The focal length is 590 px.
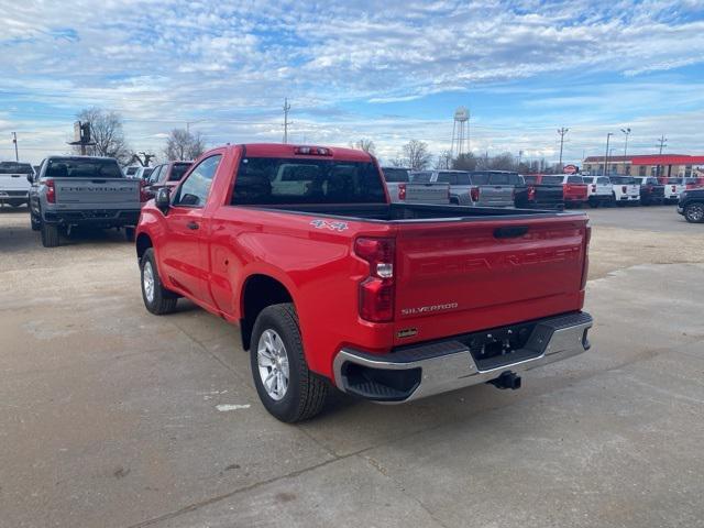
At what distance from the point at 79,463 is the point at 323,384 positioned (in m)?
1.56

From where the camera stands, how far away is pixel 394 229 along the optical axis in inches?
124

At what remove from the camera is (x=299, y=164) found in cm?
537

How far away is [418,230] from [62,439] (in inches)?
107

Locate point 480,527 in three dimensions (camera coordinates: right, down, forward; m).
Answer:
(0.65, 1.33, 2.97)

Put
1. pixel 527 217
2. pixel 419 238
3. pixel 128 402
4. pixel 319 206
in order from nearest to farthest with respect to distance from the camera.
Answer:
pixel 419 238 < pixel 527 217 < pixel 128 402 < pixel 319 206

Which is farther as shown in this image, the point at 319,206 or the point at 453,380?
the point at 319,206

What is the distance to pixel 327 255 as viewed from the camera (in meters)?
3.46

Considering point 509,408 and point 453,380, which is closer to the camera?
point 453,380

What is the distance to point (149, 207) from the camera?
669 centimetres

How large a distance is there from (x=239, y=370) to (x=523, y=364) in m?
2.59

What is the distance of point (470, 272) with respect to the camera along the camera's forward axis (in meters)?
3.49

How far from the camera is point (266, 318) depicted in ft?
13.6

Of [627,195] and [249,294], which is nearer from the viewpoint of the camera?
[249,294]

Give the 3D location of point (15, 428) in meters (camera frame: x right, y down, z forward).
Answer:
(-2.30, 1.13, 4.04)

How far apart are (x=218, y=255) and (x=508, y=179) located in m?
18.7

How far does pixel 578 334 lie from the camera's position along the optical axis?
407cm

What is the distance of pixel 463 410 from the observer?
4438mm

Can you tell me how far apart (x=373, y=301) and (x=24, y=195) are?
904 inches

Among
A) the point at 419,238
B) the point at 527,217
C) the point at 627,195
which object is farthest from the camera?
the point at 627,195

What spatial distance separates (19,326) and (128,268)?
388 centimetres

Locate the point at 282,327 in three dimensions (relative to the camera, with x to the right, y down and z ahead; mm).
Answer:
(-470, 425, 3967)

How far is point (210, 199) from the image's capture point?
513 centimetres
